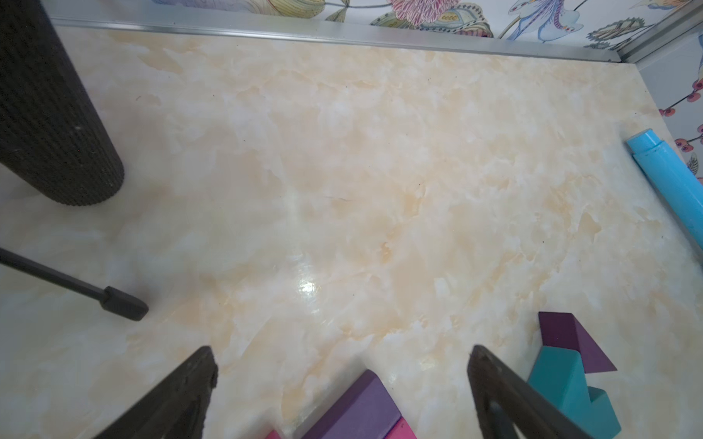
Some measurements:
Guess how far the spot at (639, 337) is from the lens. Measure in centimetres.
About 28.5 centimetres.
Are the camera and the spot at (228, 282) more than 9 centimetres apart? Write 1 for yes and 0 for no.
1
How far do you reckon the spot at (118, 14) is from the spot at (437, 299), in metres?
About 0.319 metres.
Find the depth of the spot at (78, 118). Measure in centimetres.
About 9.7 centimetres.
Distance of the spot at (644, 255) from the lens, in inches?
About 12.7 inches.
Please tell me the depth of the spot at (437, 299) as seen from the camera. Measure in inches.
About 8.4 inches.
